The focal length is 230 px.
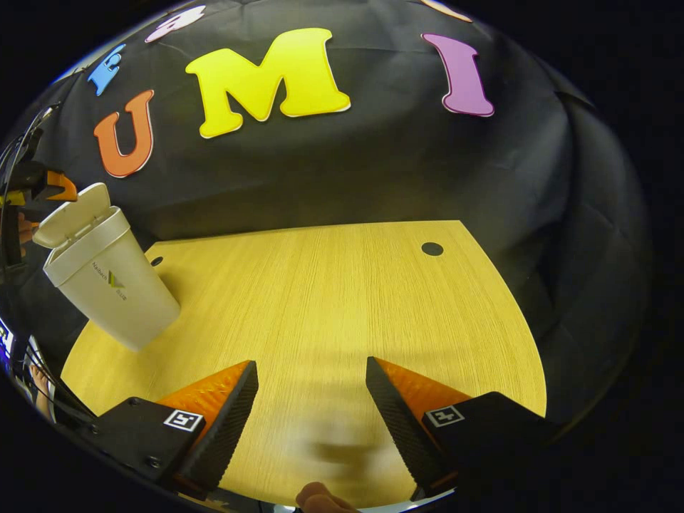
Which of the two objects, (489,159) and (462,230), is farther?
(462,230)

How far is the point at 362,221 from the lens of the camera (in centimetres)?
63.9

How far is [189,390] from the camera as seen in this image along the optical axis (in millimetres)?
83

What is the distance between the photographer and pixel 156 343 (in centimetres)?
33.7

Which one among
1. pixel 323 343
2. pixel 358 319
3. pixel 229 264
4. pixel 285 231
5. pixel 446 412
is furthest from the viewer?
pixel 285 231

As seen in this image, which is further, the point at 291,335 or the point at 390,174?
the point at 390,174

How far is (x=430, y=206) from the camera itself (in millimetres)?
595

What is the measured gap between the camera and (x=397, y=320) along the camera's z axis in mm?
386

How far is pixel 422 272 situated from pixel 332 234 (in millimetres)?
277

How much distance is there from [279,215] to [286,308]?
12.39 inches

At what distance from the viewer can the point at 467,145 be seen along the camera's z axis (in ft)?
1.45

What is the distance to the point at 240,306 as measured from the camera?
43.4cm

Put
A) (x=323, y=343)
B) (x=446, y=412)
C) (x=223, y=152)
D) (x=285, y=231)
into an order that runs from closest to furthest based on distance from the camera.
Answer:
(x=446, y=412), (x=323, y=343), (x=223, y=152), (x=285, y=231)

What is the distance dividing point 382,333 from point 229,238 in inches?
22.43

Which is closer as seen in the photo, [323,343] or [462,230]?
[323,343]

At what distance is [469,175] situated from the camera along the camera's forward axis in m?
0.50

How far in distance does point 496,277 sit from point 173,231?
38.17 inches

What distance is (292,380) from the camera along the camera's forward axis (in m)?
0.30

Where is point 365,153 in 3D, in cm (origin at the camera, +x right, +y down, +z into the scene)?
(6.2, -26.9, 47.8)

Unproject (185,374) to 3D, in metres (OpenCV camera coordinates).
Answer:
(-0.275, 0.245, 0.287)

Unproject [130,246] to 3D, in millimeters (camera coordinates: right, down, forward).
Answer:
(-379, -26, 278)

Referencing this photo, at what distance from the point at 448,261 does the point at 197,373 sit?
23.26 inches

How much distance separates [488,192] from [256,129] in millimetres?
628
